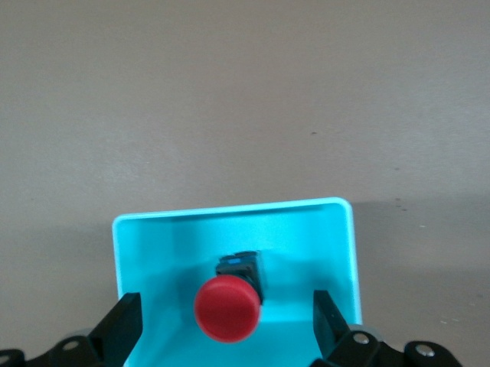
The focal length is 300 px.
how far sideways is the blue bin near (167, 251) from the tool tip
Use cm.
Left 5.1 cm

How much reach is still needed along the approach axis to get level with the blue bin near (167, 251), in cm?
6.4 cm

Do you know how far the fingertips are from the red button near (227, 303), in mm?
3 mm

